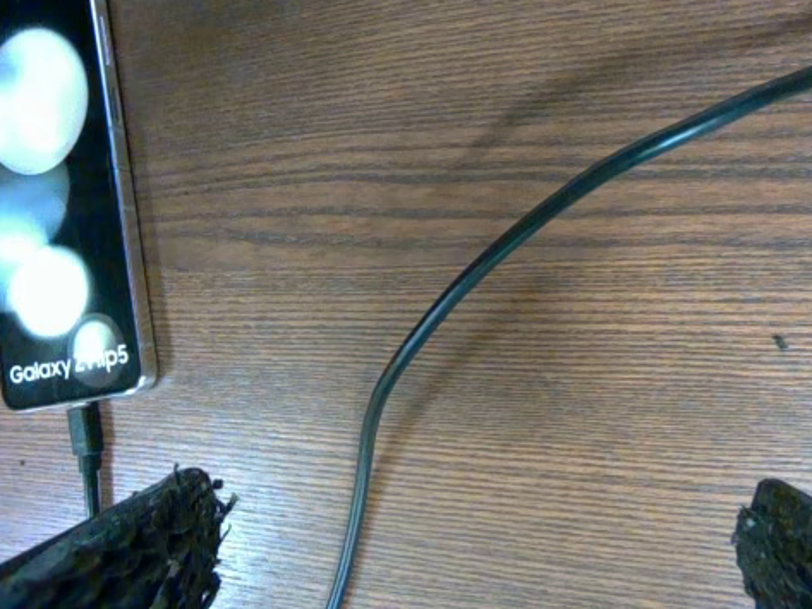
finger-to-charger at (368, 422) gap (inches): 3
